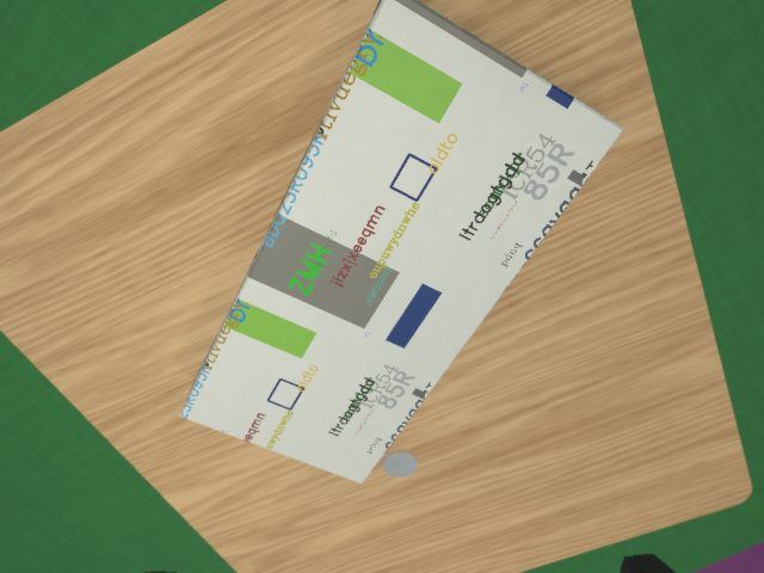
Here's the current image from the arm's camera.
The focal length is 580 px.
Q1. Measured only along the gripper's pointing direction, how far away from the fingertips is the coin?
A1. Approximately 5.5 in

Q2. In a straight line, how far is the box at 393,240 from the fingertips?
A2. Approximately 4.7 in

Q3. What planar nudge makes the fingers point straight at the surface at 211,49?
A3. 2.3 in left, 3.3 in up

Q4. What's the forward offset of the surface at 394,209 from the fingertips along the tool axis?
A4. Approximately 4.6 in

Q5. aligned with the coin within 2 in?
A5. Nope

